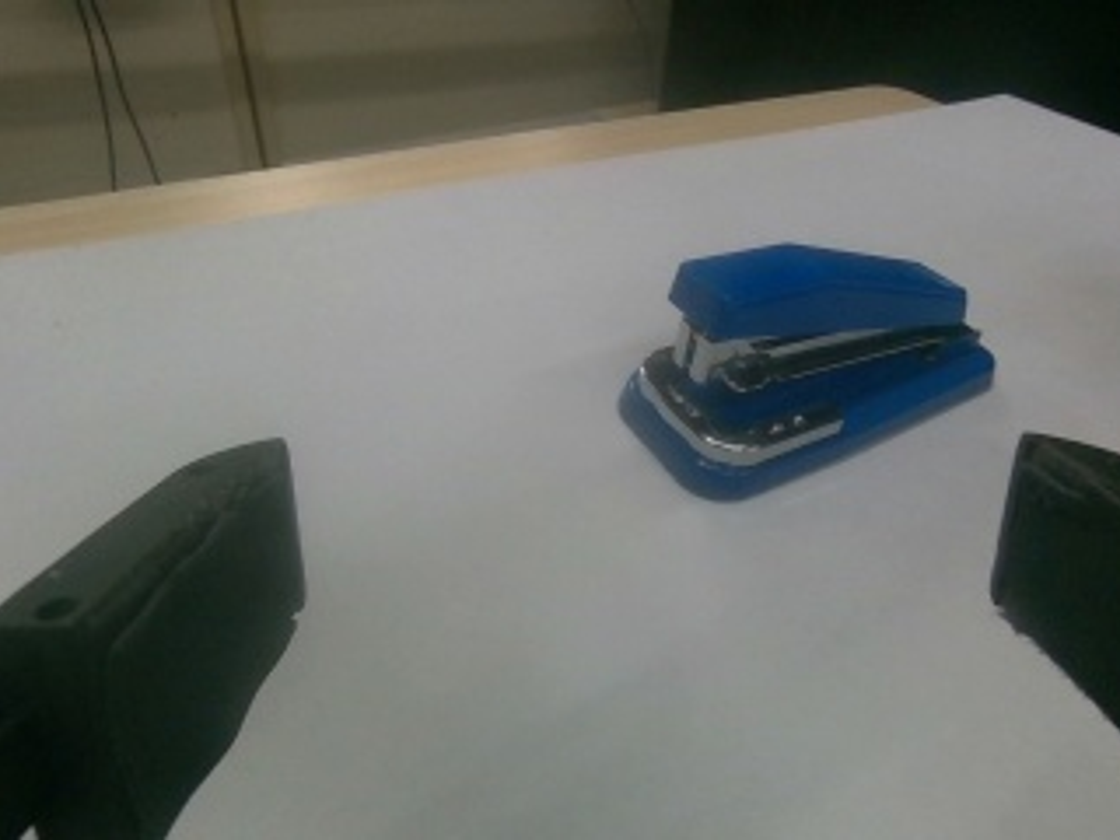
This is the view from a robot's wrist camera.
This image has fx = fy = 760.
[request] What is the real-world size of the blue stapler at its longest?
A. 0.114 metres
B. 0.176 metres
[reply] A
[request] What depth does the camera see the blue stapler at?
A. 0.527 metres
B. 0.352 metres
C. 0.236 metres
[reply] C
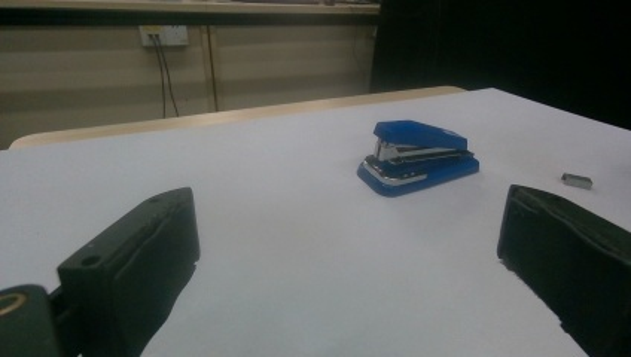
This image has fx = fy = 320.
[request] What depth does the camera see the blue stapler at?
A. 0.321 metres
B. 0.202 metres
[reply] A
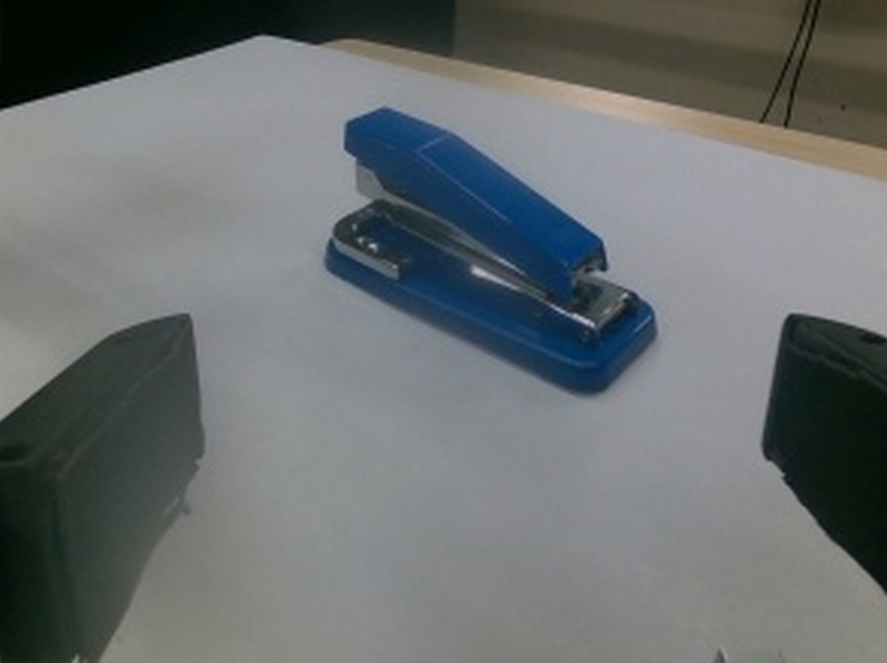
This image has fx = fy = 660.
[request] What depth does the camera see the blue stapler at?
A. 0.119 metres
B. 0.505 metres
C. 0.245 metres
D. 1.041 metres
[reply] C
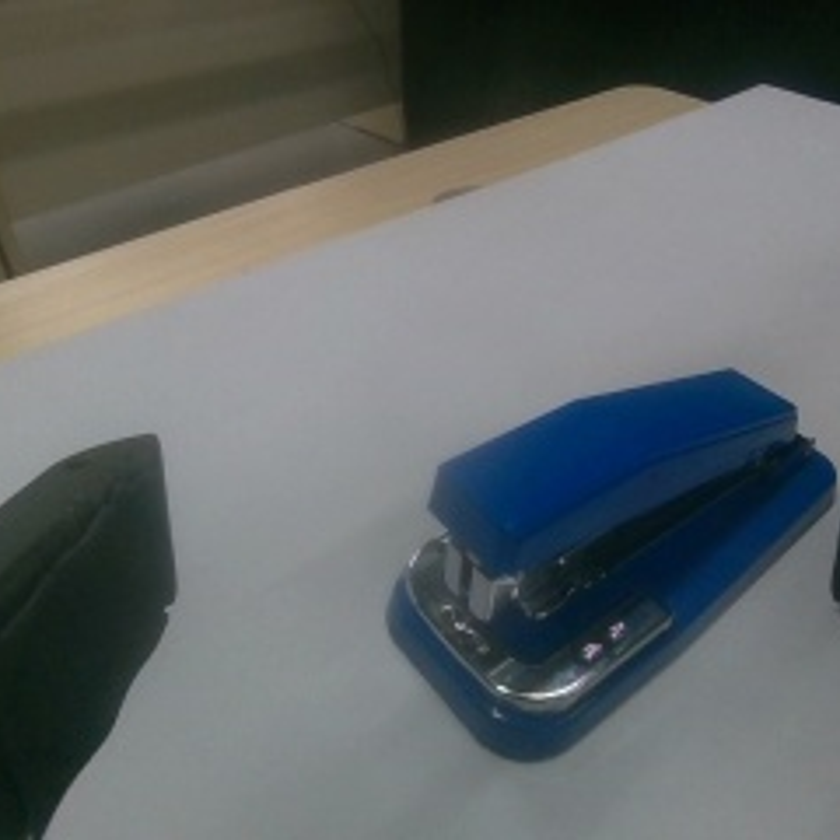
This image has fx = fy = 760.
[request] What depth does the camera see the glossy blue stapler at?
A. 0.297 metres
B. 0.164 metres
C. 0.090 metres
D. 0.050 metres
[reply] B
